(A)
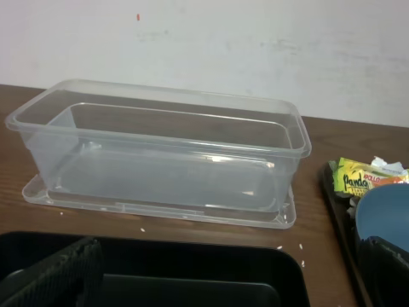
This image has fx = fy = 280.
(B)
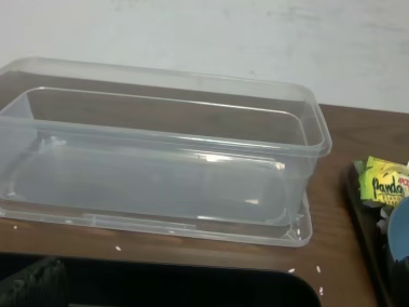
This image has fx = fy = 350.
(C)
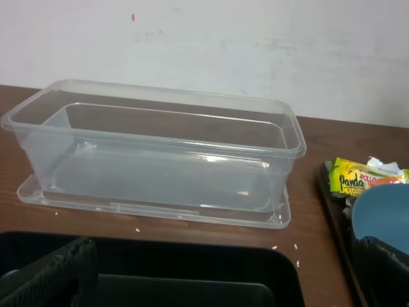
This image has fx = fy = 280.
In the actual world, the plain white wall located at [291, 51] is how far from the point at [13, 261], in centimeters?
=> 53.3 cm
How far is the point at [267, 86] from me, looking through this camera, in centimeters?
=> 57.8 cm
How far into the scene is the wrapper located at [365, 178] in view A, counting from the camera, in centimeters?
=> 33.3 cm
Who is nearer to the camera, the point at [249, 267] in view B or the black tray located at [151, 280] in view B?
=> The black tray located at [151, 280] in view B
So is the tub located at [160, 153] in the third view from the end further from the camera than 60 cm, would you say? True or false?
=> False
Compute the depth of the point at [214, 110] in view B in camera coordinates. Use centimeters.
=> 39.0 cm
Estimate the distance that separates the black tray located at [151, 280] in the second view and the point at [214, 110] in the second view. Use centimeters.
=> 20.3 cm
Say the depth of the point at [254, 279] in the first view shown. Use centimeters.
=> 25.4 cm
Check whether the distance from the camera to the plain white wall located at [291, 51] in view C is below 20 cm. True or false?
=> False
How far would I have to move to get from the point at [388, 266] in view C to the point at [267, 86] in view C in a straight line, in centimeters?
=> 53.9 cm
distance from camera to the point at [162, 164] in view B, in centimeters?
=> 30.2 cm
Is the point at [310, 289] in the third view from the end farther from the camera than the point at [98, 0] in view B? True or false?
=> False
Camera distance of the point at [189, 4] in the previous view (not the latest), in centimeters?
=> 53.9 cm
